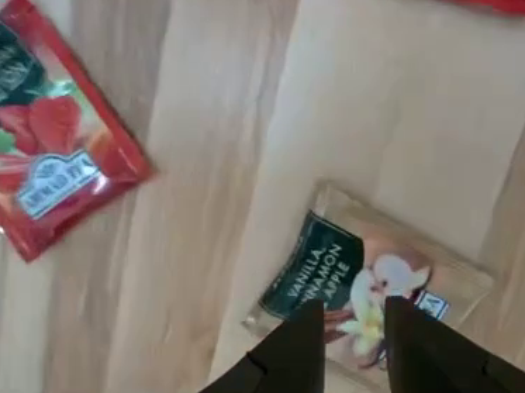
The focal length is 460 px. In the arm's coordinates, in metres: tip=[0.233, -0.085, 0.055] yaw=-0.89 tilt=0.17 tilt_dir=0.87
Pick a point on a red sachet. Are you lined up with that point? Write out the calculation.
Red sachet: pixel (17, 124)
Where the gripper would land: (348, 259)
Error right in the picture ≈ -0.123 m
Error up in the picture ≈ 0.050 m
Picture right, in the arm's axes = (cos(yaw), sin(yaw)) = (cos(-0.89), sin(-0.89)) = (0.629, -0.777)
Picture up, in the arm's axes = (-sin(yaw), cos(yaw)) = (0.777, 0.629)
Move = error right × picture right + error up × picture up = -0.123 × (0.629, -0.777) + 0.050 × (0.777, 0.629) = (-0.039, 0.127) m
Target = tip + move = (0.233, -0.085) + (-0.039, 0.127) = (0.194, 0.042) m
Length of the move = √((-0.039)² + 0.127²) = 0.133 m
Lined up (within 0.02 m)? 0.133 ≥ 0.02, so no
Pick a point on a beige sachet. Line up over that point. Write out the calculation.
Beige sachet: pixel (334, 265)
Where the gripper would land: (348, 259)
Error right in the picture ≈ -0.005 m
Error up in the picture ≈ -0.003 m
Picture right, in the arm's axes = (cos(yaw), sin(yaw)) = (cos(-0.89), sin(-0.89)) = (0.629, -0.777)
Picture up, in the arm's axes = (-sin(yaw), cos(yaw)) = (0.777, 0.629)
Move = error right × picture right + error up × picture up = -0.005 × (0.629, -0.777) + (-0.003) × (0.777, 0.629) = (-0.005, 0.002) m
Target = tip + move = (0.233, -0.085) + (-0.005, 0.002) = (0.228, -0.083) m
Length of the move = √((-0.005)² + 0.002²) = 0.005 m
Lined up before moving (within 0.02 m)? 0.005 < 0.02, so yes
